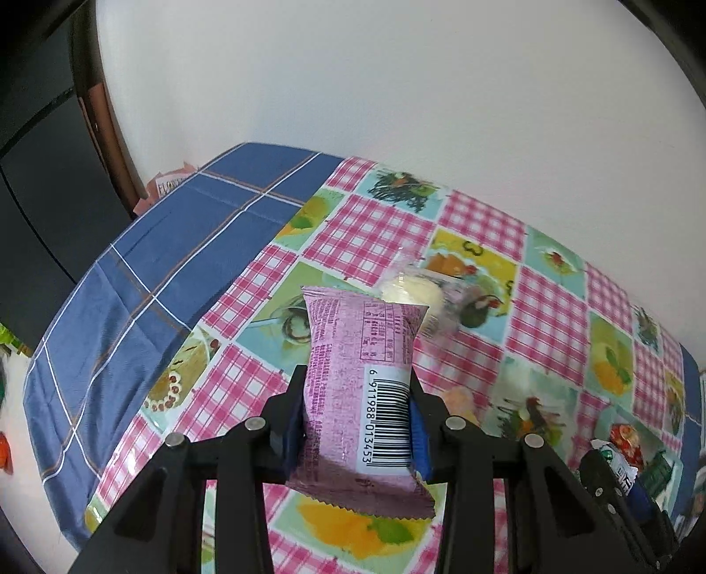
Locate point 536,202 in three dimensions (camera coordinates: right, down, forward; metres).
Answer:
(0.266, -0.147, 0.305)

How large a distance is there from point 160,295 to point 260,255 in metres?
0.14

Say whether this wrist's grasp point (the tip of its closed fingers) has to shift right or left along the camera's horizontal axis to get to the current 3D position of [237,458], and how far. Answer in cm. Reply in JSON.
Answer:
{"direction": "left", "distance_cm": 3.0}

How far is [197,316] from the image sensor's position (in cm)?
26.0

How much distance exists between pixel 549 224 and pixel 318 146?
1.363ft

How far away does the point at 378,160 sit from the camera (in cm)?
39.5

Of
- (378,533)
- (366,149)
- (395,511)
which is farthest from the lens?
(366,149)

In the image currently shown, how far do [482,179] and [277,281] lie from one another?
0.31 metres

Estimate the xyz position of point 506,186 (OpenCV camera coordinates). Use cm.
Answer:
(22.1, -16.7, 31.6)

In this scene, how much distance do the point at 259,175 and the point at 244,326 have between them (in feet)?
0.96

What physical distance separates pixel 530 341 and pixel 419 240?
0.18m

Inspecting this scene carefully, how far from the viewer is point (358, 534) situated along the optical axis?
15.8cm

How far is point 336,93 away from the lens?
33.9 cm

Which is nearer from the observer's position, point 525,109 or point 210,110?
point 525,109

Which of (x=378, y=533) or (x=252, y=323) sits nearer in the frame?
(x=378, y=533)

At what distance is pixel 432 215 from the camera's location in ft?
1.09

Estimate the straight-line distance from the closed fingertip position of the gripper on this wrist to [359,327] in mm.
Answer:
35

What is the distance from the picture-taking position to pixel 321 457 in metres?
0.08

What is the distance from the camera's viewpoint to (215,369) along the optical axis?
0.757ft

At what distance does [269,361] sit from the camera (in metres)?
0.24

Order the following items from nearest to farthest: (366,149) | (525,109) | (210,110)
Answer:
(525,109), (366,149), (210,110)

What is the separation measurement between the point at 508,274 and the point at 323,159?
1.182 ft

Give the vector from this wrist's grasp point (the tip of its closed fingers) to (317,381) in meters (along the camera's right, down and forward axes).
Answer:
(-0.012, -0.007, -0.035)

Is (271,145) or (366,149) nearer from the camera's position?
(366,149)

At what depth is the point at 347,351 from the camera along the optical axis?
101mm

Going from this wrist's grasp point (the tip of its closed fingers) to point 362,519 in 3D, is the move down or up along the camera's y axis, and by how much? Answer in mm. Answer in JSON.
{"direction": "down", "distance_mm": 137}

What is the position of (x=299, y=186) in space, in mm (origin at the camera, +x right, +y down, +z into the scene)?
(-80, -181, 387)
